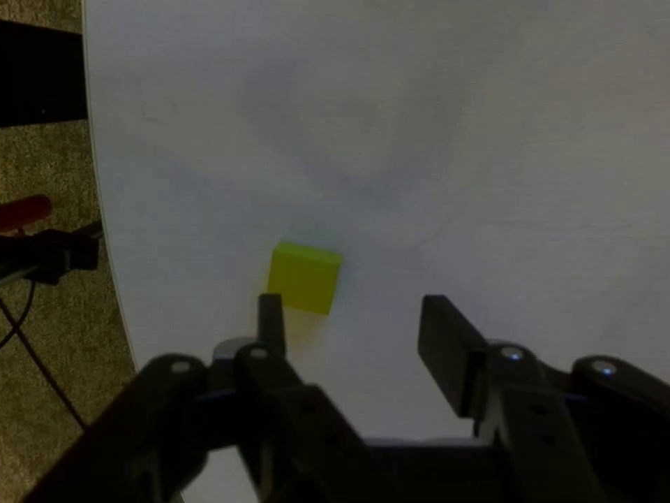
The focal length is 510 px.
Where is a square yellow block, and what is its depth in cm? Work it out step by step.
Position in the image: (303, 278)
Edge pixels: (270, 270), (335, 285)
Size in the image = sqrt((335 - 270)^2 + (285 - 270)^2) = 67 px
Real size: about 3.2 cm
Distance from the camera = focal length * real size / size in the image = 510 * 3.2 / 67 = 24.4 cm
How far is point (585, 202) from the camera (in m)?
0.22
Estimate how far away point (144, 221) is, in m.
0.27
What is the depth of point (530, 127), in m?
0.22
